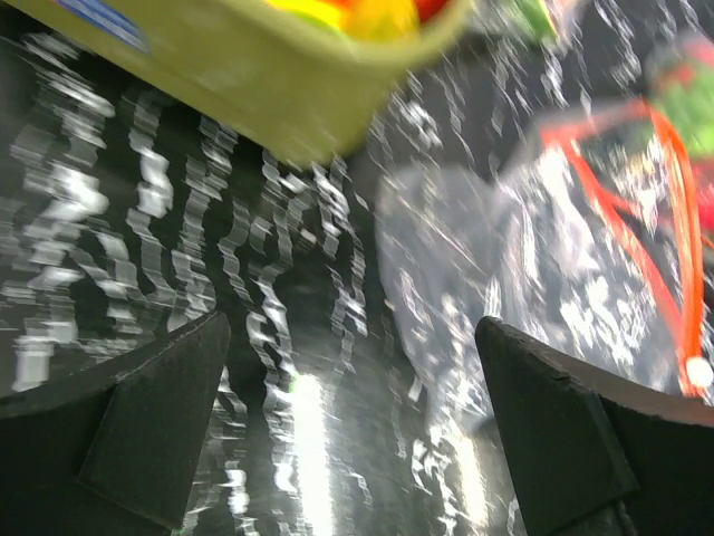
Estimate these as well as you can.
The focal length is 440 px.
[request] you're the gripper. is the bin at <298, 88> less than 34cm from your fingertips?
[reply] yes
